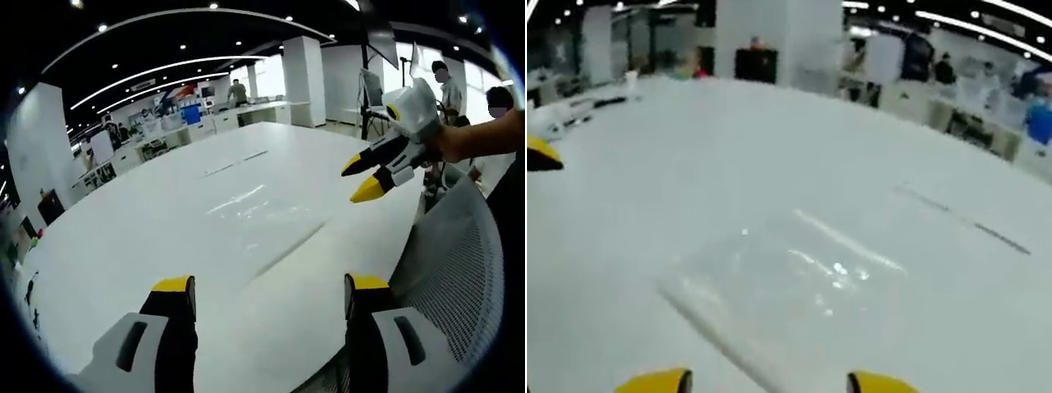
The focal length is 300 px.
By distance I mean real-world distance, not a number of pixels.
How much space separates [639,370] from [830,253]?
0.23 metres

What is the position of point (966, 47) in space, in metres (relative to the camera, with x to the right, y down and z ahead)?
(3.322, -2.857, 4.396)

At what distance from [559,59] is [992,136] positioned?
661.6cm

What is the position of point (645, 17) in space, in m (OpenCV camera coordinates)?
(-2.364, -3.168, 4.058)

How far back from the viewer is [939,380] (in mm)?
199

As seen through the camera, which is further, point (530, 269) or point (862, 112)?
point (862, 112)

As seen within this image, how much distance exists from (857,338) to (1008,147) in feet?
9.42

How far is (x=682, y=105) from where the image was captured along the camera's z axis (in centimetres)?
90.3

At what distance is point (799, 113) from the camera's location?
89.0cm

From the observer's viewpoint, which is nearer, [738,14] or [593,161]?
[593,161]

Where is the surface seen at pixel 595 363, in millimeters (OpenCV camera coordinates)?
(-156, 133, 177)

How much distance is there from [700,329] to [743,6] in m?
2.91

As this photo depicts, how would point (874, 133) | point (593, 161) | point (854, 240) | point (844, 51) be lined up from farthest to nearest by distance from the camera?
1. point (844, 51)
2. point (874, 133)
3. point (593, 161)
4. point (854, 240)

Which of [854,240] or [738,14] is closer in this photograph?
[854,240]

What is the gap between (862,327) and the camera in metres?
0.25

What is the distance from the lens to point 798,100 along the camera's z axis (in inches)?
41.98

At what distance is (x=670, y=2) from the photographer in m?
4.13

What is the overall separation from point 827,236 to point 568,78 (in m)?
5.13

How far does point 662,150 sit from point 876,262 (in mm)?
453

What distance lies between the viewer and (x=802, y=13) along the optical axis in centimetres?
233.0

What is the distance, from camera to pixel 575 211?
0.35 m

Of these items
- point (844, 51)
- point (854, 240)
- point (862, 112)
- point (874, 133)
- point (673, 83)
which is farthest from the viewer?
point (844, 51)

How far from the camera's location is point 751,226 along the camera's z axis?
0.37 meters
